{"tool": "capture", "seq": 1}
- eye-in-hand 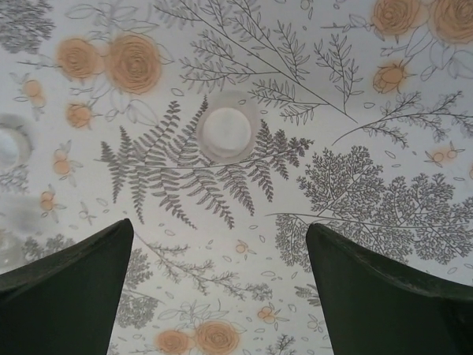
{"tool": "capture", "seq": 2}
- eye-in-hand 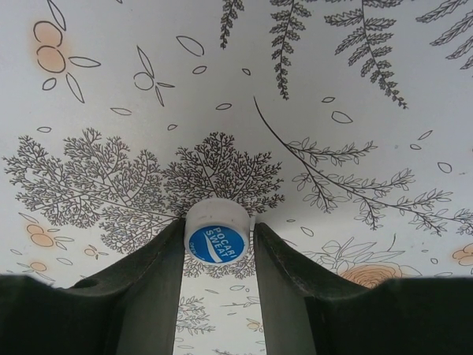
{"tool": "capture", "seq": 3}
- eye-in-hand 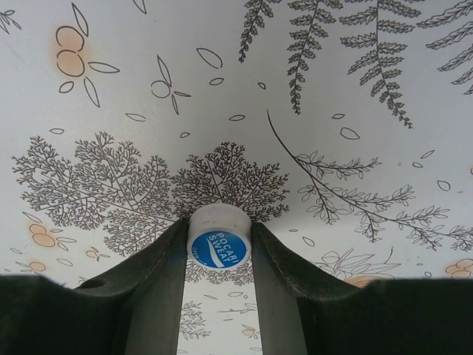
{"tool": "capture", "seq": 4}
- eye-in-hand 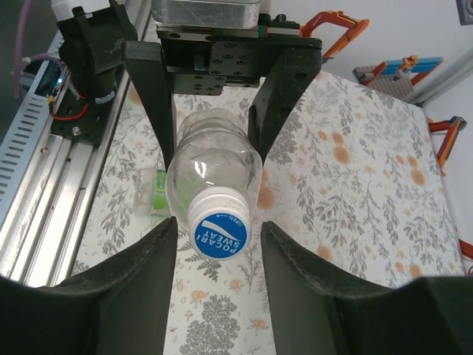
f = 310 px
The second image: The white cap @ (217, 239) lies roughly 16 millimetres from the fingertips.
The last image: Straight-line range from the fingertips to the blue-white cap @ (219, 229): 8 millimetres.
